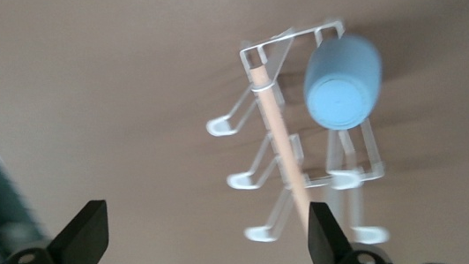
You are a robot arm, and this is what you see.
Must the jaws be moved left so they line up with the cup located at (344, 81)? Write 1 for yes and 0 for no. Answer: 0
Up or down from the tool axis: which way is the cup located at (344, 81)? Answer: up
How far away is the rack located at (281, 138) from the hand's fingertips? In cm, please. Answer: 15.1
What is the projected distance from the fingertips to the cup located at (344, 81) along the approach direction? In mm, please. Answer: 123
